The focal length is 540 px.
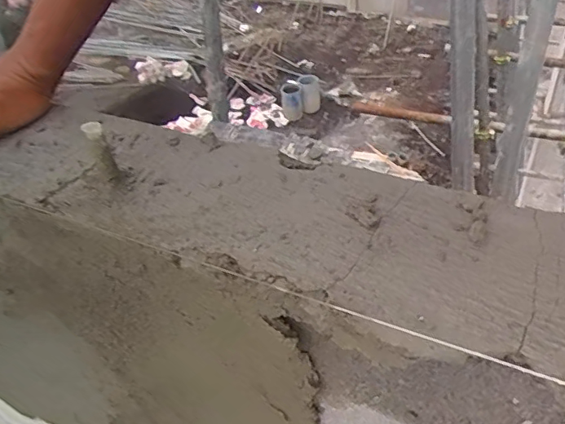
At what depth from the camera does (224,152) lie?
37.7cm

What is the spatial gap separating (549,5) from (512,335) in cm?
98.1

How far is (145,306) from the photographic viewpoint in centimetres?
35.7

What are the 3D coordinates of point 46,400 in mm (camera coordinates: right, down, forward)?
(-282, 226, 644)

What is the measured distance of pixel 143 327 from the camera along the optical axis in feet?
1.25

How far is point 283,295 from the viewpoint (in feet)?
0.95

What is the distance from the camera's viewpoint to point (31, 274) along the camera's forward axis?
1.331 ft

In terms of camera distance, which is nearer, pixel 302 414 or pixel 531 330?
pixel 531 330

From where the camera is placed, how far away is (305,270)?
11.55 inches

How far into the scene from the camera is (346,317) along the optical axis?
0.894ft

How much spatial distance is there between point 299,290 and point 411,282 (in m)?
0.06

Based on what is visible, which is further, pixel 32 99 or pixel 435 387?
pixel 32 99

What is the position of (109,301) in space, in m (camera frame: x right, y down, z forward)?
(-0.120, 0.062, 0.374)

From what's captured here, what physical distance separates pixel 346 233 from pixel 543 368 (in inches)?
4.72

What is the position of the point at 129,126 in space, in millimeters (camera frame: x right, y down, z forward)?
(-117, -65, 409)

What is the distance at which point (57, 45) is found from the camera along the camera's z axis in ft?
1.37

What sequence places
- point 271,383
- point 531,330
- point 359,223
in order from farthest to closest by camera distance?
point 271,383 → point 359,223 → point 531,330

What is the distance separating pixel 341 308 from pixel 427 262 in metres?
0.06

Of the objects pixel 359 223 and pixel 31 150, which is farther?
pixel 31 150

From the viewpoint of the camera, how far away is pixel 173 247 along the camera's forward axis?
1.027 ft

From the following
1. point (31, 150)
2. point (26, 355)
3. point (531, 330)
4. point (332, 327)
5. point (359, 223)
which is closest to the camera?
point (531, 330)

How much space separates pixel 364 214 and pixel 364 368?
0.09m

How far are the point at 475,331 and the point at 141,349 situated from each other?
0.821ft
